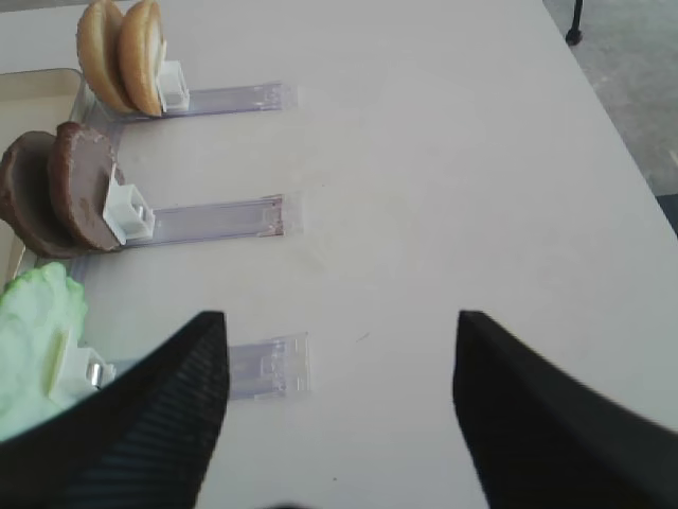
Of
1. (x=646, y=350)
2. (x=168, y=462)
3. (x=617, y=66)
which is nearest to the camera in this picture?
(x=168, y=462)

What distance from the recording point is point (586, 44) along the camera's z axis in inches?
73.29

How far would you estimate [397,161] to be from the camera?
17.35 inches

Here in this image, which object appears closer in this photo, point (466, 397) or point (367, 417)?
point (466, 397)

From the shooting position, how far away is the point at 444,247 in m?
0.386

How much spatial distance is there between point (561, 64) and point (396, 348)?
1.127 ft

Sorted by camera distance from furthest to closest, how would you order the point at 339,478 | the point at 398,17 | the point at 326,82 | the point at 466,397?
the point at 398,17, the point at 326,82, the point at 339,478, the point at 466,397

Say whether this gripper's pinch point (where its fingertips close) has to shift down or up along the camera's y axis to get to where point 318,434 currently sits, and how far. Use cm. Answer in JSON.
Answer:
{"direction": "down", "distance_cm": 9.2}

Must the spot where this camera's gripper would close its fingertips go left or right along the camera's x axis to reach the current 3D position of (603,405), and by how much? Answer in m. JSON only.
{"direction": "right", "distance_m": 0.040}

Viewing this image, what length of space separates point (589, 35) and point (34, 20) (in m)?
1.857

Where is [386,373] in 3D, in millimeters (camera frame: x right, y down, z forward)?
(28, 86, 330)

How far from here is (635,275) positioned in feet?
1.191

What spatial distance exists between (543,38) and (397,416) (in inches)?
16.52

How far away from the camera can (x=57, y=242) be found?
351 mm

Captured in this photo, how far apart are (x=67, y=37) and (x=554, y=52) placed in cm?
52.9

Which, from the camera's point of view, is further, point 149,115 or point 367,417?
point 149,115

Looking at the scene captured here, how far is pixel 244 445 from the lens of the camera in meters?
0.308

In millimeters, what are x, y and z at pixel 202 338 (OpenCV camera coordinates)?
(-27, 20, 102)

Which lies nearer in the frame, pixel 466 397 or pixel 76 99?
pixel 466 397

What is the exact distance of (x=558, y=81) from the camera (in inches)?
19.37

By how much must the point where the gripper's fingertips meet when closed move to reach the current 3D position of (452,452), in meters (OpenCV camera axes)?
(0.064, 0.098, 0.178)

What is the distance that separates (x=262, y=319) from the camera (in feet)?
1.173

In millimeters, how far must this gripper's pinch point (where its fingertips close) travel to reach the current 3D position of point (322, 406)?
213

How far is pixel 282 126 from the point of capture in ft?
1.557

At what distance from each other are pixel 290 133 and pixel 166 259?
16.0 centimetres

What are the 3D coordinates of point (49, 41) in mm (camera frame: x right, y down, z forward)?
(-329, -220, 586)

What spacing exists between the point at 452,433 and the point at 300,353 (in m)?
0.106
